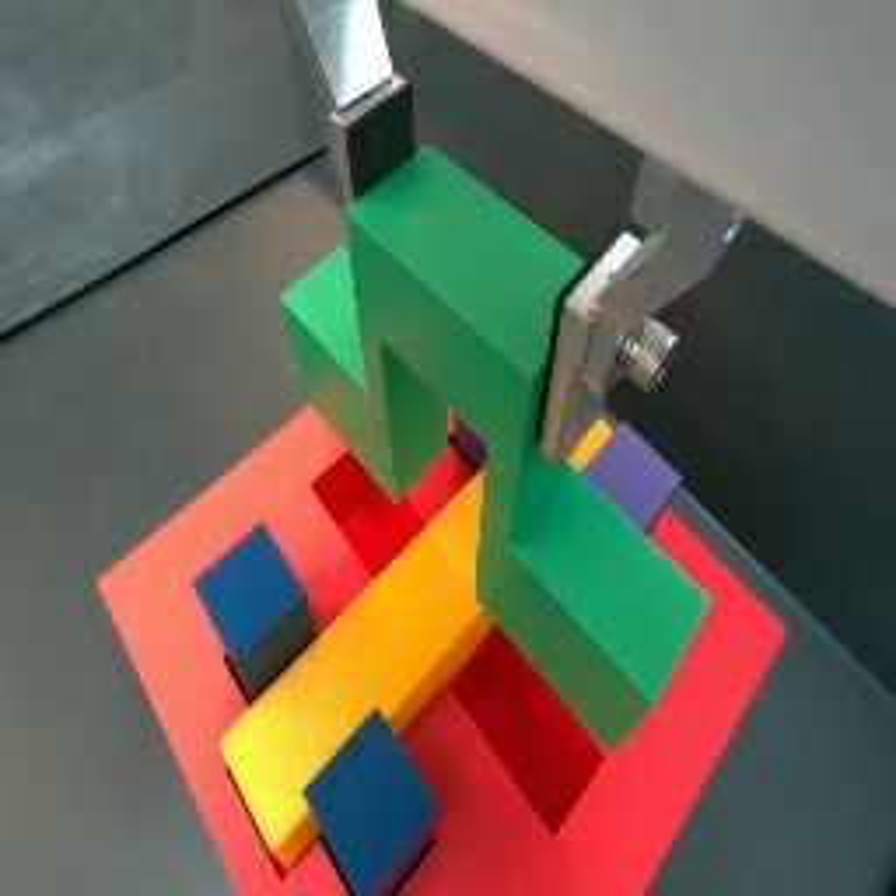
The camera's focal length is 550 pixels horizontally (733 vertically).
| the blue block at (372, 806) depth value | 16.4 cm |
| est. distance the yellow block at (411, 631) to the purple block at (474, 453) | 8.6 cm |
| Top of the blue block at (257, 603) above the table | 10.8 cm |
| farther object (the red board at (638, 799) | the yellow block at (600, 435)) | the yellow block |
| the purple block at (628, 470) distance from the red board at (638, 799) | 9.9 cm |
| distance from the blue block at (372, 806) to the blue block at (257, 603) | 6.5 cm |
